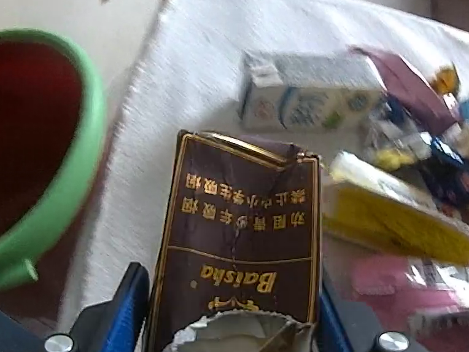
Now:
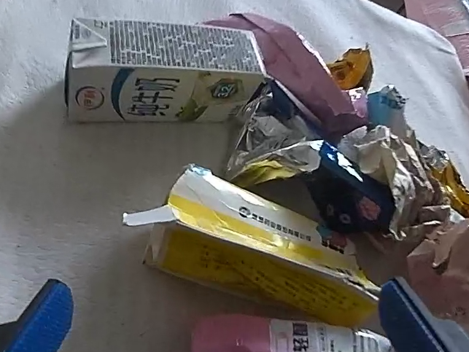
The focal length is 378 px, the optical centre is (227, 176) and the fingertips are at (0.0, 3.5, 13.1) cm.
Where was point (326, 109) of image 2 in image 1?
[429, 114]
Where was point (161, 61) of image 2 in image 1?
[316, 82]
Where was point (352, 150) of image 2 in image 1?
[452, 141]
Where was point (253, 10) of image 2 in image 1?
[362, 42]
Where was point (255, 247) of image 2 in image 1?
[396, 202]
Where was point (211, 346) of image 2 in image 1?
[367, 276]
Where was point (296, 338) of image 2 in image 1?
[426, 271]
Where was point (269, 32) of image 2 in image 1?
[380, 59]
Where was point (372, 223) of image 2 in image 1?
out of view
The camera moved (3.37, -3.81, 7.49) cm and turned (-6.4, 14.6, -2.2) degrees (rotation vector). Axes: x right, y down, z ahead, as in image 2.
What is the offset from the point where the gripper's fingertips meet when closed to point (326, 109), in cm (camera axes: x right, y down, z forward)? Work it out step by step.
In image 1: (429, 114)
Lens distortion: too large to triangulate
Estimated depth ≈ 23.5 cm
Right of the camera ≈ 6.4 cm
Down from the camera ≈ -4.3 cm
From the fingertips = (right, down, depth) - fingertips = (6.4, -4.3, 23.5) - (0.0, 3.5, 13.1) = (6.4, -7.8, 10.4) cm
Between the fingers? no
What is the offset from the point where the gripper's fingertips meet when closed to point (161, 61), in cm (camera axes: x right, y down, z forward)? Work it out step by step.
In image 1: (316, 82)
Lens distortion: too large to triangulate
Estimated depth ≈ 18.9 cm
Right of the camera ≈ -3.4 cm
Down from the camera ≈ -6.0 cm
From the fingertips = (right, down, depth) - fingertips = (-3.4, -6.0, 18.9) - (0.0, 3.5, 13.1) = (-3.4, -9.5, 5.8) cm
Between the fingers? no
